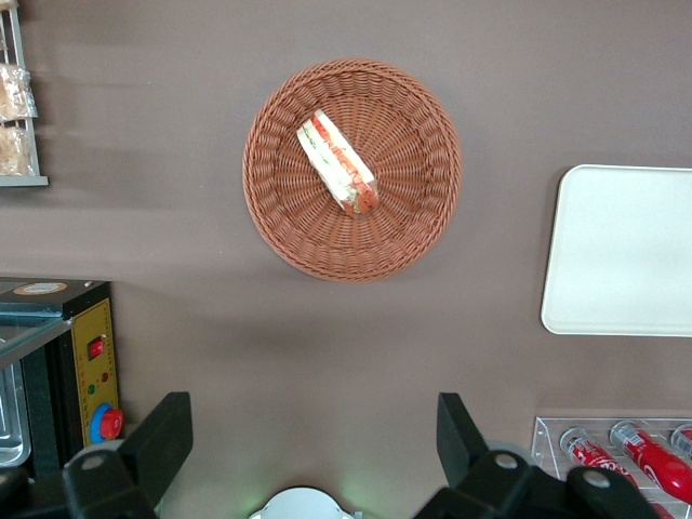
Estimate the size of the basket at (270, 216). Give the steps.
Physical span ≈ 29.2 cm
Opposite edges: (351, 60), (351, 281)
Apparent span = 281 - 60 = 221 px
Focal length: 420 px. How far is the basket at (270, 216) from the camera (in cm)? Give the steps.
Distance from the camera = focal length * physical span / apparent span = 420 * 29.2 / 221 = 55.5 cm
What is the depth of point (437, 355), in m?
0.682
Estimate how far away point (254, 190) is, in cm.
56.9
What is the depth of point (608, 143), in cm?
61.2
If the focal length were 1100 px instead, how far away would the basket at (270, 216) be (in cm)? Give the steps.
Distance from the camera = focal length * physical span / apparent span = 1100 * 29.2 / 221 = 145.3 cm
